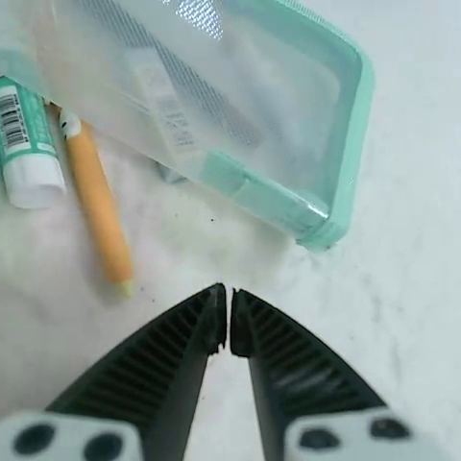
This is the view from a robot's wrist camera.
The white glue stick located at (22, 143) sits 15.2 cm from the camera.
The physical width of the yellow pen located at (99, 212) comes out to 1.2 cm.
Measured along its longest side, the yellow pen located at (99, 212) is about 6.5 cm.
